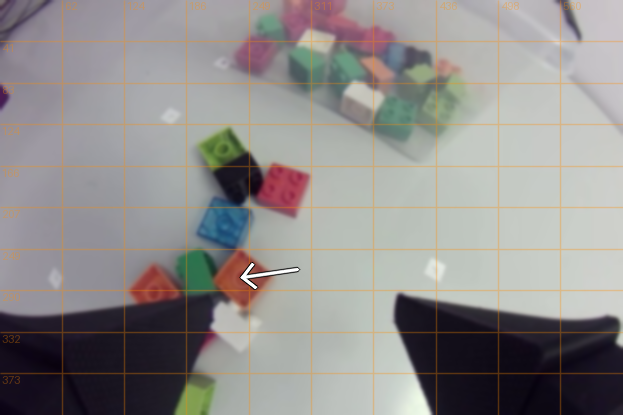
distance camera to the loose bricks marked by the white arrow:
20.6 centimetres
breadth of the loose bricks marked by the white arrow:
3.2 centimetres
